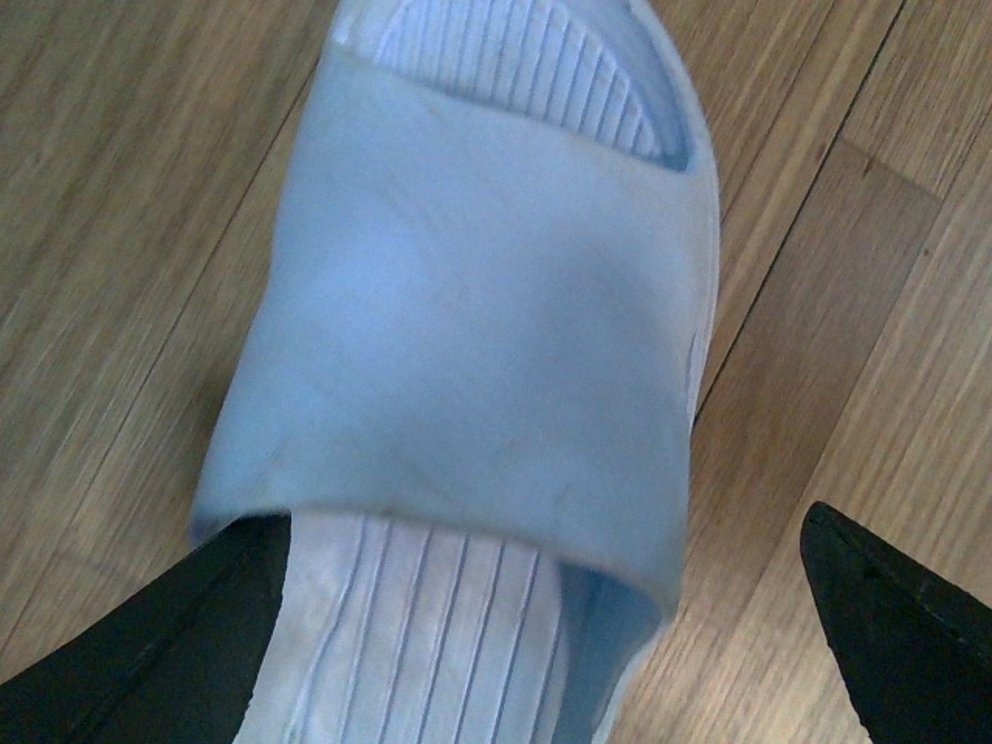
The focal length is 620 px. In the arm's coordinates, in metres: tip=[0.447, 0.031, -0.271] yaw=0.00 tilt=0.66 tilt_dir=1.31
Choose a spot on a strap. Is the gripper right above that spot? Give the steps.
Strap: pixel (465, 326)
Going straight down, the gripper lands at: (544, 517)
Gap right in the image ≈ -0.015 m
Gap up in the image ≈ 0.030 m
Image right, in the arm's axes = (cos(yaw), sin(yaw)) = (cos(0.00), sin(0.00)) = (1.000, 0.000)
Image up, in the arm's axes = (-sin(yaw), cos(yaw)) = (0.000, 1.000)
Move = gap right × image right + gap up × image up = -0.015 × (1.000, 0.000) + 0.030 × (0.000, 1.000) = (-0.015, 0.030) m
New position = tip + move = (0.447, 0.031) + (-0.015, 0.030) = (0.432, 0.061) m
Distance to move = √((-0.015)² + 0.030²) = 0.034 m
Lined up (within 0.02 m)? 0.034 ≥ 0.02, so no
